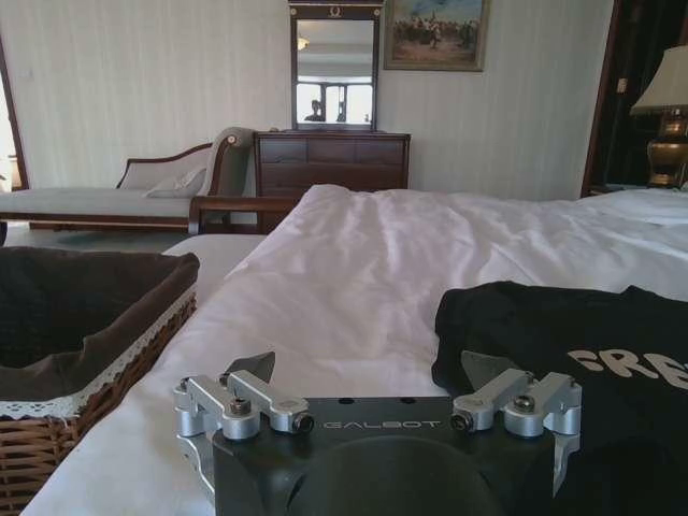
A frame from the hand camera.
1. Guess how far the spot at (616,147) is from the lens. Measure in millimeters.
3316 millimeters
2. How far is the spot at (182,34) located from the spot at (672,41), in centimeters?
357.0 centimeters
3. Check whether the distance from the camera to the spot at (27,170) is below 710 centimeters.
yes
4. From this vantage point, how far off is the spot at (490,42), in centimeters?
324.6 centimeters
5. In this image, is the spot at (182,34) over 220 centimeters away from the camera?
yes
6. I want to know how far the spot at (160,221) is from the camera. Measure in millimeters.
2868 millimeters
